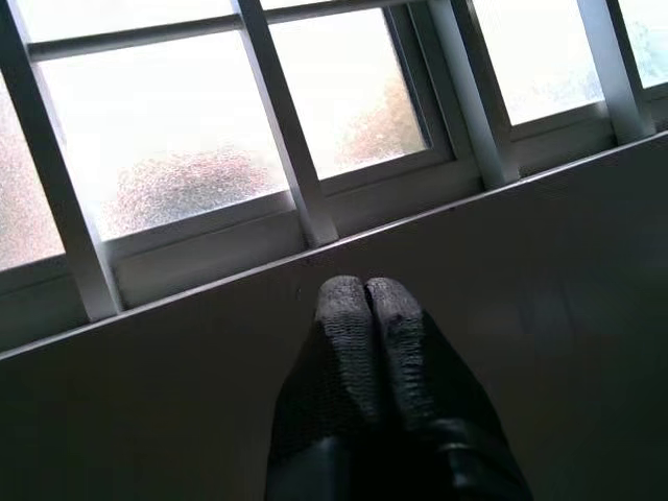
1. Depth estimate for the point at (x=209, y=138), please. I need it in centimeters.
35.9 cm
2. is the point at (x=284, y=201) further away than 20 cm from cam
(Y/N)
Y
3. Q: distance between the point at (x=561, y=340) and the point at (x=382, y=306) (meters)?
0.317 m
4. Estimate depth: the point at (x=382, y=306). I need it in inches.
3.2 in
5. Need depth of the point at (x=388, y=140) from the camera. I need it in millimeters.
416 mm
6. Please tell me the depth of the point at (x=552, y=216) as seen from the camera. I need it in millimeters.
343 mm
